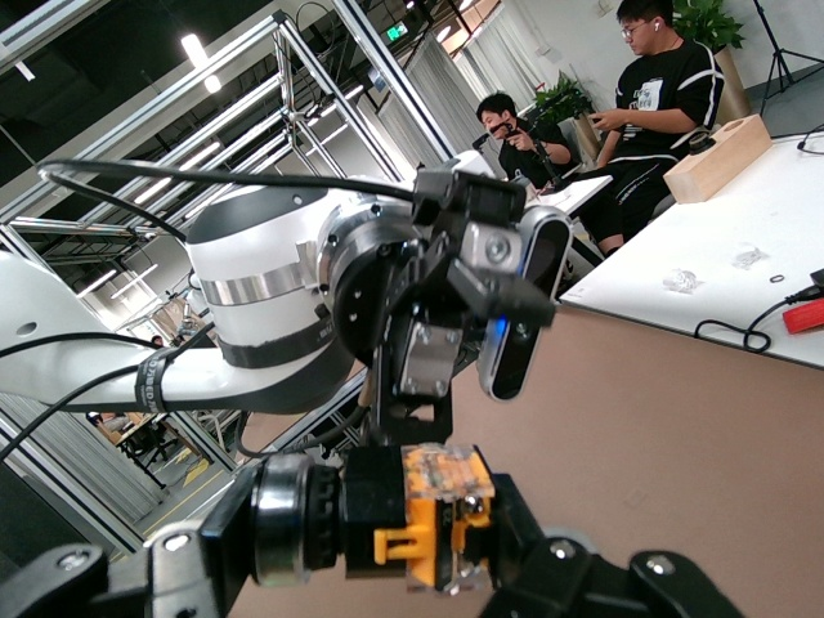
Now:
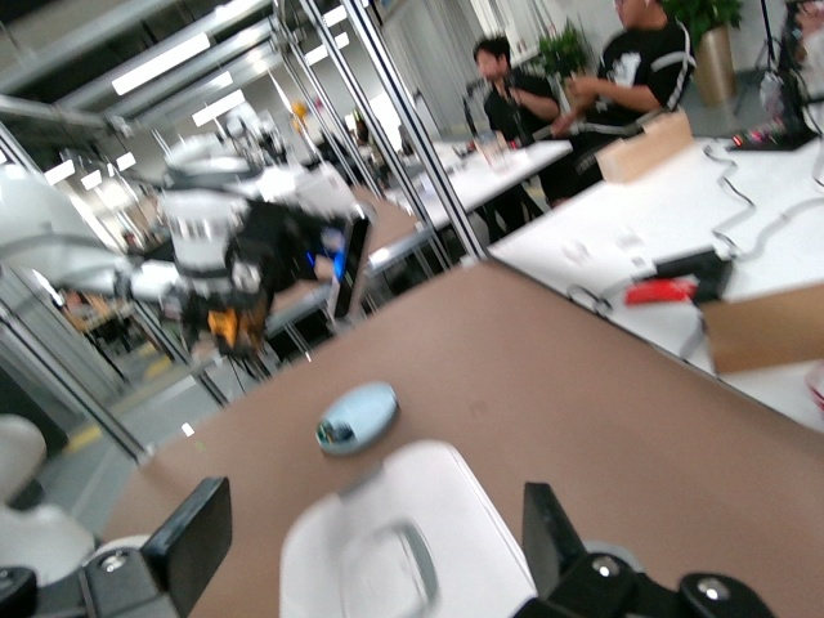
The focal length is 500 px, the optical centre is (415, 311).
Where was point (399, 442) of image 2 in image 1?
hidden
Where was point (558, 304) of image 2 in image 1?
[689, 346]
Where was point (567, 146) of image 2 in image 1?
[608, 178]
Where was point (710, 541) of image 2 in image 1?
out of view
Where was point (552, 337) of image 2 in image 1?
[705, 389]
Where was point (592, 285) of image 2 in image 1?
[728, 316]
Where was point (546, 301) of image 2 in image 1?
[670, 345]
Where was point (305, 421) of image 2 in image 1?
hidden
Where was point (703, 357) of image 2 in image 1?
out of view
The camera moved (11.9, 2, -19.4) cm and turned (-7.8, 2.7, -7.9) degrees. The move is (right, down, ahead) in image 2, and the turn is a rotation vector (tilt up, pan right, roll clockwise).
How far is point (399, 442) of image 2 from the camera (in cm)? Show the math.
Match in image 1: hidden, so can't triangulate
Depth by eye ≈ 91.8 cm
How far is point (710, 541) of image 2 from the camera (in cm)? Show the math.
Match in image 1: out of view, so can't triangulate
Depth by eye ≈ 50.9 cm
